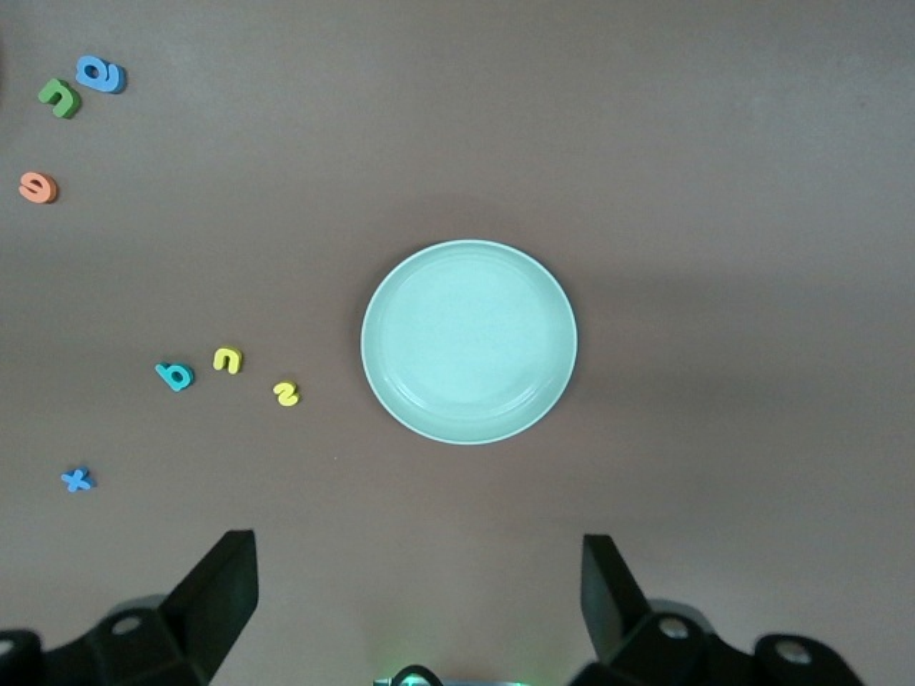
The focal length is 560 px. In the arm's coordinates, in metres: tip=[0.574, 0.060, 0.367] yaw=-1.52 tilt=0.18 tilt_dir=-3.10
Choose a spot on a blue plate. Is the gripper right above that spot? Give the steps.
Blue plate: pixel (468, 327)
Spot straight below the gripper: (444, 294)
Error right in the picture ≈ 0.021 m
Error up in the picture ≈ -0.033 m
Picture right, in the arm's axes = (cos(yaw), sin(yaw)) = (cos(-1.52), sin(-1.52)) = (0.051, -0.999)
Picture up, in the arm's axes = (-sin(yaw), cos(yaw)) = (0.999, 0.051)
Move = error right × picture right + error up × picture up = 0.021 × (0.051, -0.999) + (-0.033) × (0.999, 0.051) = (-0.032, -0.023) m
New position = tip + move = (0.574, 0.060) + (-0.032, -0.023) = (0.542, 0.037) m
Distance to move = √((-0.032)² + (-0.023)²) = 0.039 m
Lined up (within 0.02 m)? 0.039 ≥ 0.02, so no
